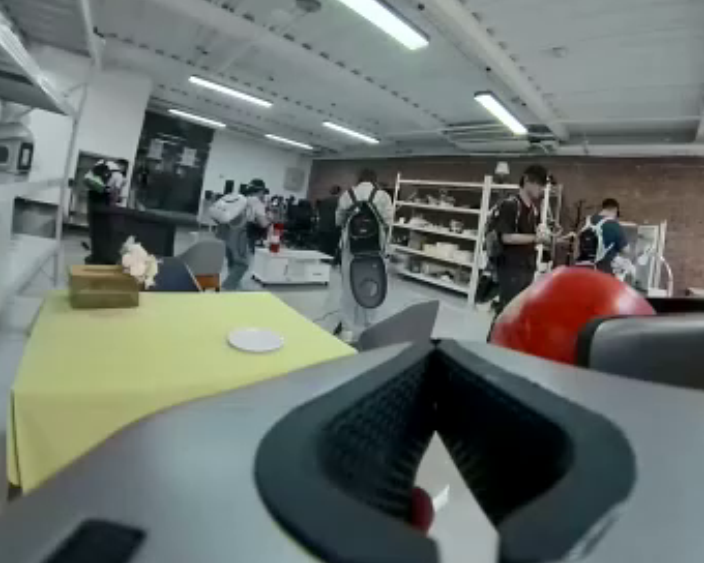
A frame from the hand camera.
measured depth of the spot at pixel (195, 170) - 5.51 meters
depth to the spot at pixel (315, 193) - 5.82 meters
extra depth of the spot at pixel (406, 135) over the spot at pixel (601, 114) - 2.36 meters
the spot at pixel (241, 330) range from camera - 0.99 meters
